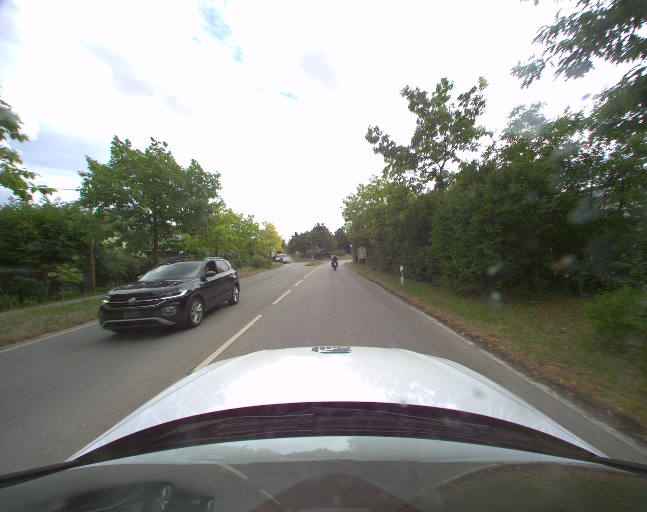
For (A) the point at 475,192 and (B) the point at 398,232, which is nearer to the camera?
(A) the point at 475,192

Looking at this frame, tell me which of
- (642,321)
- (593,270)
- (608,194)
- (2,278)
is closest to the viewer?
(642,321)

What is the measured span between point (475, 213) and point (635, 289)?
153 inches

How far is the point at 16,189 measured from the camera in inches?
218

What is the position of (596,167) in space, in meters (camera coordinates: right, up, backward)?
(7.50, 2.38, -6.76)

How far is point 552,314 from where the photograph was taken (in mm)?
5706

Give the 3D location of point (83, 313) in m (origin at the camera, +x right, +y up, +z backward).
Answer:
(-6.78, -1.61, -6.73)

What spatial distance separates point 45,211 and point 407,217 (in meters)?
19.4

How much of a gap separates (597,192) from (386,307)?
7.02 meters

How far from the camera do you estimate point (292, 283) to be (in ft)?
44.0

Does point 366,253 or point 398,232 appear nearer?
point 398,232

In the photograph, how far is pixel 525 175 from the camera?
6590mm

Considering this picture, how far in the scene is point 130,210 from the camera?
11789 millimetres

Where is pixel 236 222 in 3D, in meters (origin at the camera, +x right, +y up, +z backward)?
(-8.02, 2.75, -21.19)

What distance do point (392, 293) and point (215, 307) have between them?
631 cm

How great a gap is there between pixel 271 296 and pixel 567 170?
9877 mm

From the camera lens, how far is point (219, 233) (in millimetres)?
19711

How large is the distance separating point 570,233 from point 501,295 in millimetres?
2477

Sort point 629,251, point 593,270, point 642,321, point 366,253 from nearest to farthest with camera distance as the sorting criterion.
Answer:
point 642,321, point 629,251, point 593,270, point 366,253

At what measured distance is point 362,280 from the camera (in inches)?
557

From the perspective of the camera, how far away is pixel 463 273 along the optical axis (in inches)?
317

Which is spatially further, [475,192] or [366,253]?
[366,253]

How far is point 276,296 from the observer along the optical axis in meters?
9.19
